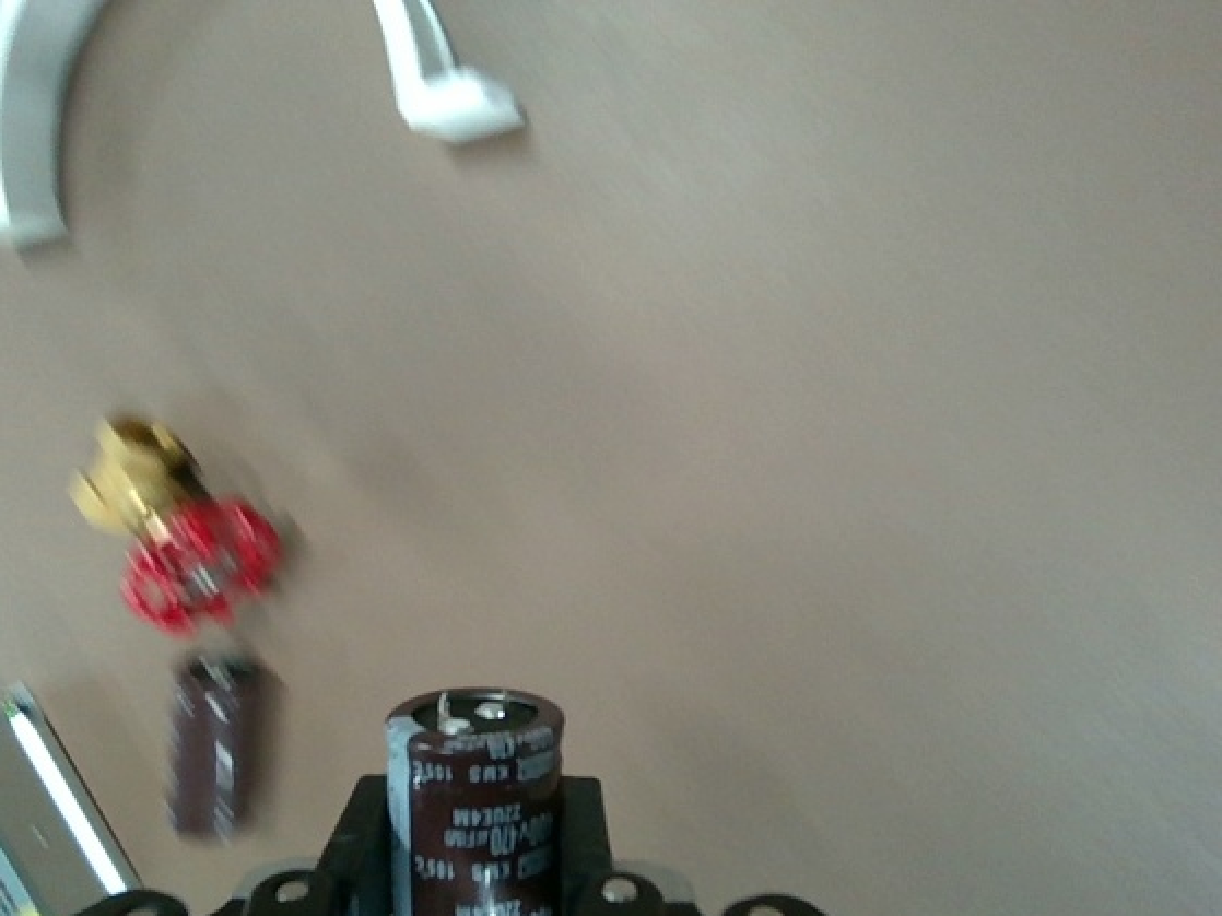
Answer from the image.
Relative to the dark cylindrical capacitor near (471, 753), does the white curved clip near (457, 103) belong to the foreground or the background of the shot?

the background

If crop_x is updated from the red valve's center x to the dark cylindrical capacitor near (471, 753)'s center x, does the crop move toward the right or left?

right

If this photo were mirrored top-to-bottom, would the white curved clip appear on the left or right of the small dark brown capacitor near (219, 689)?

right

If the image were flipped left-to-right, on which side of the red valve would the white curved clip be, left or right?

left

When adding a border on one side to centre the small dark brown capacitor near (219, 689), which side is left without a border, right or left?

right

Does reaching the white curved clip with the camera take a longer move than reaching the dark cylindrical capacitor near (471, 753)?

yes

